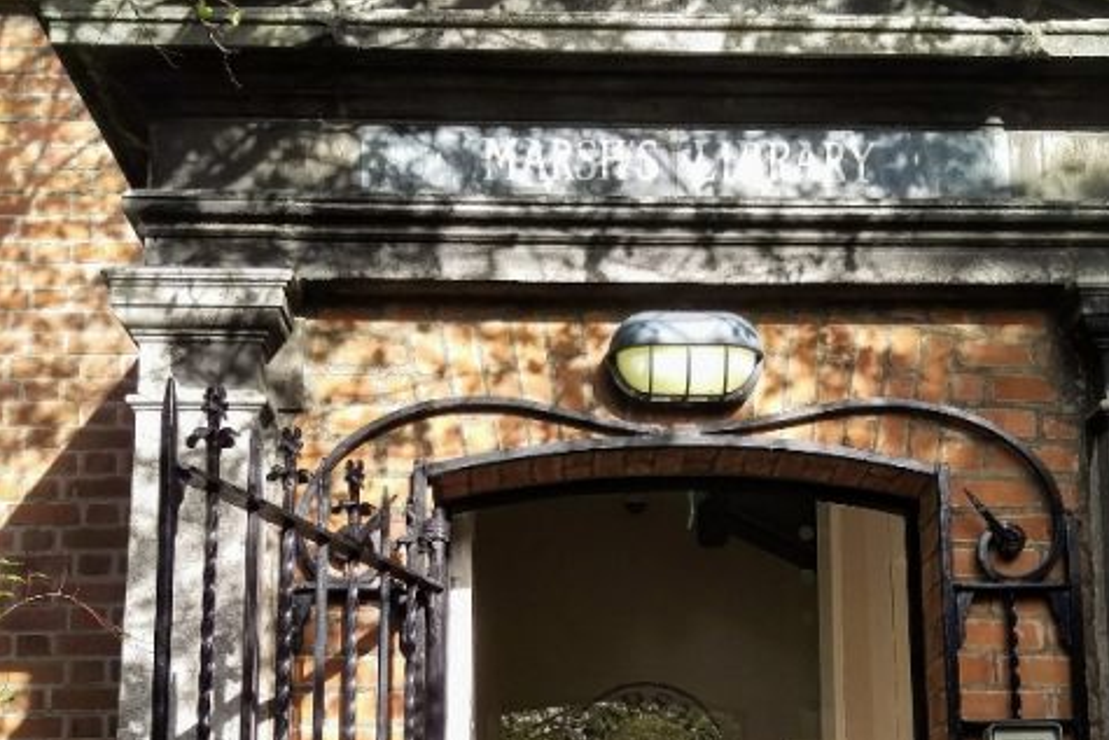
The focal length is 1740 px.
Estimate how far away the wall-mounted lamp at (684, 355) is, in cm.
431.2
